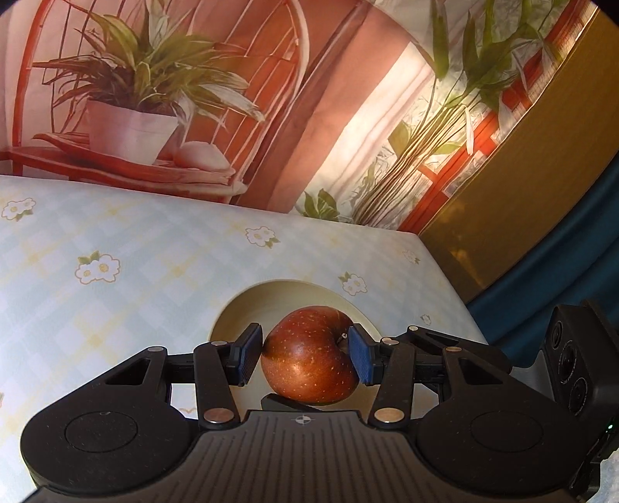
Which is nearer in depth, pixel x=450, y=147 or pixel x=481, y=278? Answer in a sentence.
That would be pixel x=450, y=147.
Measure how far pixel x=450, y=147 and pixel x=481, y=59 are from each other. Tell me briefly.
Somewhere around 8.1in.
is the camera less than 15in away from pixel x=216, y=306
Yes
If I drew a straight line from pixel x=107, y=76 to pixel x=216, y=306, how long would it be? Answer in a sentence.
They're about 12.0in apart.
